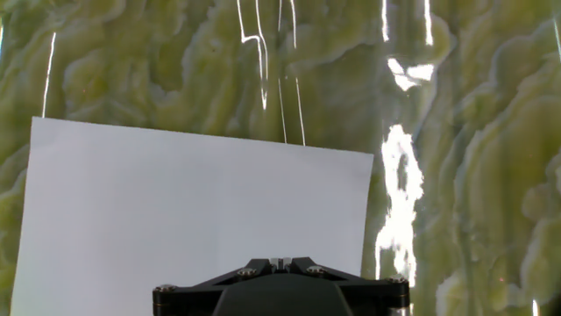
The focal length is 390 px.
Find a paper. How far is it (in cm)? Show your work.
Location: (159, 205)
Opposite edges: (23, 216), (361, 251)
Size in the image = √((361 − 23)² + (251 − 216)²) = 340 px
True size ≈ 30.0 cm
Distance = focal length × true size / size in the image = 390 × 30.0 / 340 = 34.4 cm
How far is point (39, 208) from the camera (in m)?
0.352
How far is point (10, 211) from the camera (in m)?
0.354
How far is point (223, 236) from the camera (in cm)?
35.0
